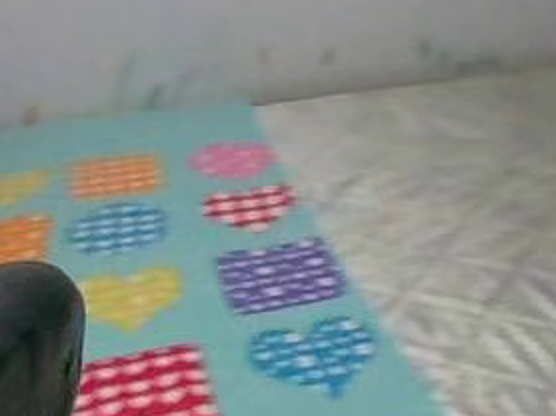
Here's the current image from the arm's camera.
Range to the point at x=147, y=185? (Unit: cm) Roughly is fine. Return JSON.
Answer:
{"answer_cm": 109}
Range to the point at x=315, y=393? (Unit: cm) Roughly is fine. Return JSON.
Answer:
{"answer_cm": 70}
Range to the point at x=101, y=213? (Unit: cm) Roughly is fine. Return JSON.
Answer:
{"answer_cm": 102}
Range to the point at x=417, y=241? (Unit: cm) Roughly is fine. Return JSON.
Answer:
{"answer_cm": 94}
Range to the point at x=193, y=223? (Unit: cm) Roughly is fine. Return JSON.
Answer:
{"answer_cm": 99}
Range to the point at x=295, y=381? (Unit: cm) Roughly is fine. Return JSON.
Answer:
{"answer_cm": 72}
